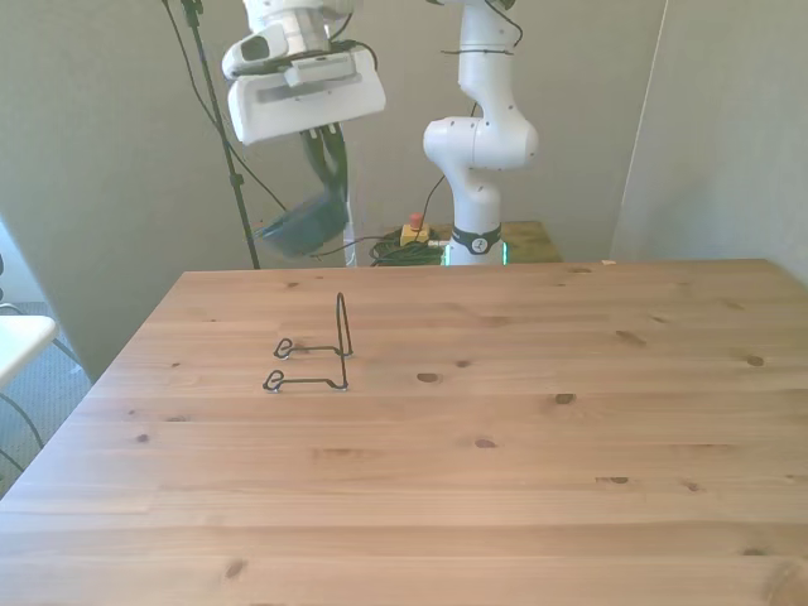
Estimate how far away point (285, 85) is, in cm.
59.6
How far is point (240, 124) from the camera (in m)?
0.573
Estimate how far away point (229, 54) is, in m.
0.554
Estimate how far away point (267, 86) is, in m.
0.585
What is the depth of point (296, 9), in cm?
56.4
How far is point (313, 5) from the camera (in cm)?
58.6
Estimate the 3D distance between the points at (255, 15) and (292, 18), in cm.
4.3
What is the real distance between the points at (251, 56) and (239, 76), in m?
0.026
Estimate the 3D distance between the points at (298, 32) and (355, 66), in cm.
8.8
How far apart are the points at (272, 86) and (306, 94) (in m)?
0.041
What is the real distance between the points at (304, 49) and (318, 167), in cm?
13.5
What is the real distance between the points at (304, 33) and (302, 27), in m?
0.007
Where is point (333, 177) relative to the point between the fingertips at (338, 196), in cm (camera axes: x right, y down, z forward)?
-0.4, -2.1, -1.8
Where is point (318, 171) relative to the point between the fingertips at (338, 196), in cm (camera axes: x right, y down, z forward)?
-2.4, -2.9, -1.6
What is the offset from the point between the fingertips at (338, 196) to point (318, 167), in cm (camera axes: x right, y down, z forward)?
-2.3, -3.2, -2.3
